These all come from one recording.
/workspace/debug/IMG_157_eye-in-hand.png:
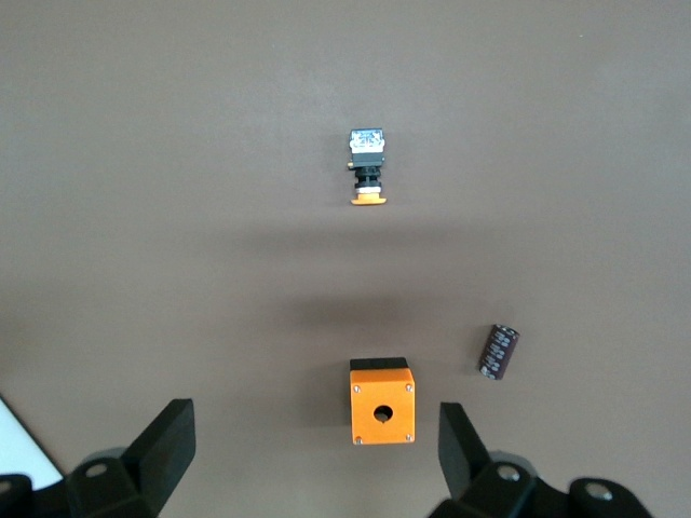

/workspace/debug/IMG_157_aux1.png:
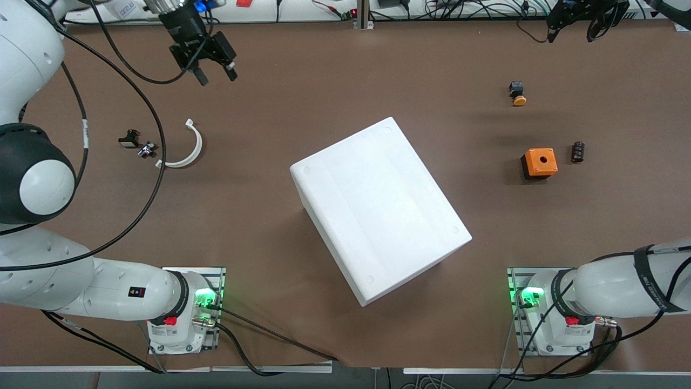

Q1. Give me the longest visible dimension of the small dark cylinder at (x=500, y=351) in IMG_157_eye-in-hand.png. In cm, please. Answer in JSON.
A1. {"estimate_cm": 6.6}

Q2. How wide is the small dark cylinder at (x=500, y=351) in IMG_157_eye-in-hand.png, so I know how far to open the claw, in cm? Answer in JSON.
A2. {"estimate_cm": 3.3}

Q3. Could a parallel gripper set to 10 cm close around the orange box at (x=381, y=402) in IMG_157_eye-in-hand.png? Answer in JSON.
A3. {"estimate": true}

